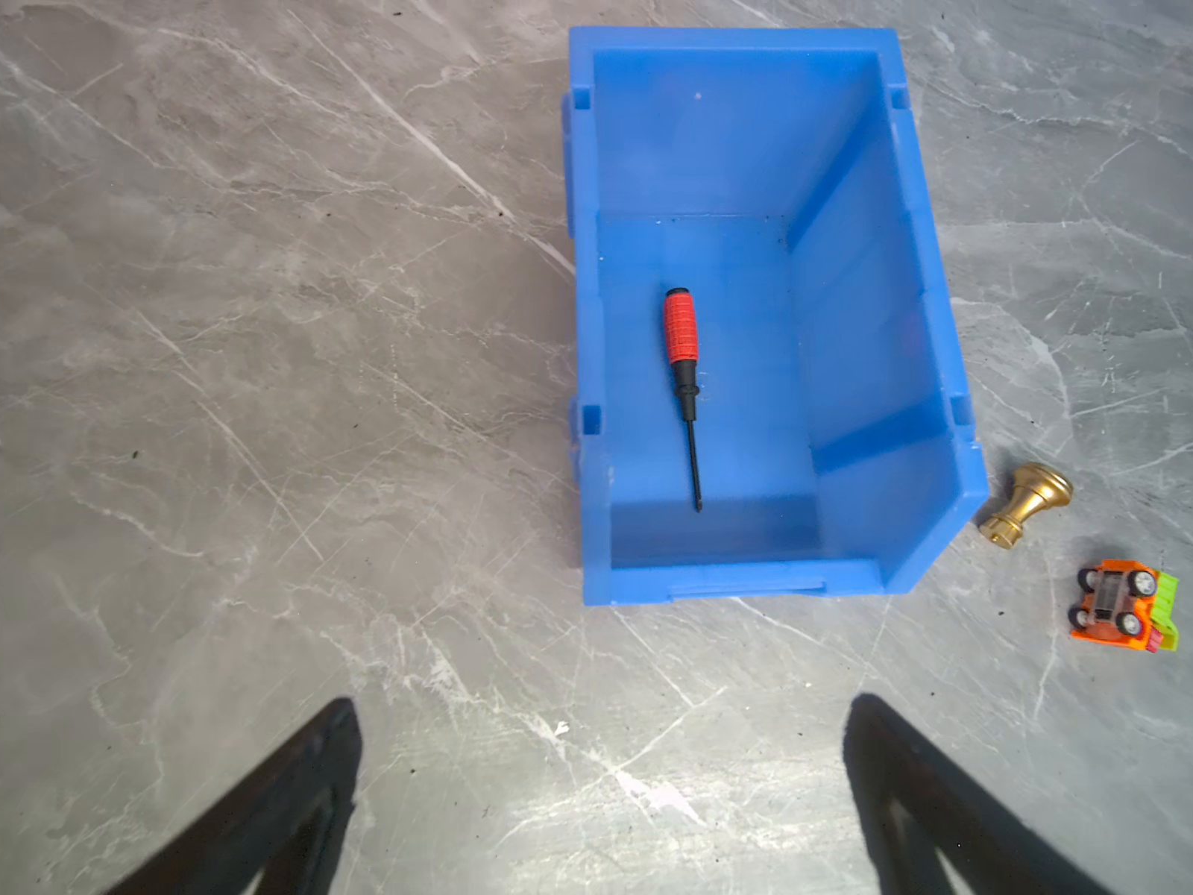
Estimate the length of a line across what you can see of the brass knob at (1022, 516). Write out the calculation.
Actual size ~ 5.0 cm
Edge pixels: (1002, 547), (1053, 469)
Apparent size = sqrt((1053 - 1002)**2 + (547 - 469)**2) = 93 px
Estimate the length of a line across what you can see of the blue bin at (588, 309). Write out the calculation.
Actual size ~ 15.4 cm
Edge pixels: (577, 317), (949, 303)
Apparent size = sqrt((949 - 577)**2 + (317 - 303)**2) = 372 px
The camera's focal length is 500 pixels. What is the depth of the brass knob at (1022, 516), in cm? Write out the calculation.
Distance from the camera = focal length * actual size / apparent size = 500 * 5.0 / 93 = 26.9 cm
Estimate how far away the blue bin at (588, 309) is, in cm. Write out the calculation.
Distance from the camera = focal length * actual size / apparent size = 500 * 15.4 / 372 = 20.7 cm
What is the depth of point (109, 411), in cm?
29.6
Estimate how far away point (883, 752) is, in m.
0.08
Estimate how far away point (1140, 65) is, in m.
0.39
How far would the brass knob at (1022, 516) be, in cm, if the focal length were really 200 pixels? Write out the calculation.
Distance from the camera = focal length * actual size / apparent size = 200 * 5.0 / 93 = 10.8 cm
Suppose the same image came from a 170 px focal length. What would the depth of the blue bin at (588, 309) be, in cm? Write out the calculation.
Distance from the camera = focal length * actual size / apparent size = 170 * 15.4 / 372 = 7.0 cm
